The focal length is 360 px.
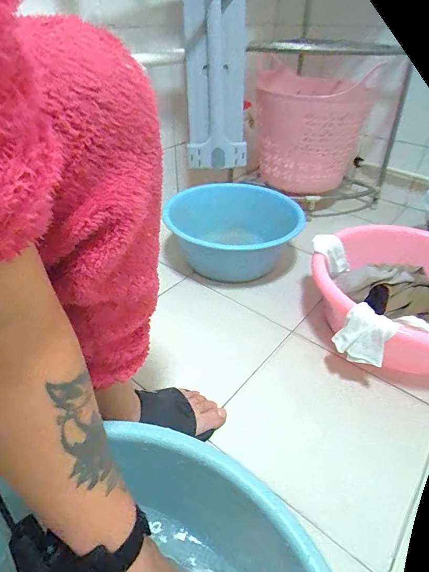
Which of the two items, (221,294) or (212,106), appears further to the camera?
(212,106)

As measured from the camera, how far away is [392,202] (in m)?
1.08

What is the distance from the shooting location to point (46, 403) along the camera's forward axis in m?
0.24

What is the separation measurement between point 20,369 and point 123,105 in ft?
0.65

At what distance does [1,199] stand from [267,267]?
76.4cm

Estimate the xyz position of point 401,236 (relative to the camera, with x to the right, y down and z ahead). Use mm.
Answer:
(394, -104, 760)

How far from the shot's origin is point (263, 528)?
1.309 ft

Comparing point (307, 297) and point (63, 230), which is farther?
point (307, 297)

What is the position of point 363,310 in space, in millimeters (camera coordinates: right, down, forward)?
(242, 40, 587)

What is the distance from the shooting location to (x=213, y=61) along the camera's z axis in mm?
998

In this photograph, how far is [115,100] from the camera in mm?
262

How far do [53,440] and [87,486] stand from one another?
4.6 cm

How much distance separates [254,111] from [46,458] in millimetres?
1032

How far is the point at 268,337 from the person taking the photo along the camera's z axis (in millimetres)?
753

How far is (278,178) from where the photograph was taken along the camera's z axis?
1032mm

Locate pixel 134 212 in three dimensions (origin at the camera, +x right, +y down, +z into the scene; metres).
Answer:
(-0.065, -0.060, 0.295)

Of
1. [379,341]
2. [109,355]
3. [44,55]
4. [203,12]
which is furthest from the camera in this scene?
[203,12]

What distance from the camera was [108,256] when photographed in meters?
0.30

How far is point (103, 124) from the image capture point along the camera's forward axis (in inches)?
10.32

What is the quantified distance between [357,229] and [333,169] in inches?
12.39

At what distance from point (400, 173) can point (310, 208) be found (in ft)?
0.86

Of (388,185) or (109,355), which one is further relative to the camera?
(388,185)

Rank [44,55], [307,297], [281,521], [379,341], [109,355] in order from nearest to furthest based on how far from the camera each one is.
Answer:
1. [44,55]
2. [281,521]
3. [109,355]
4. [379,341]
5. [307,297]
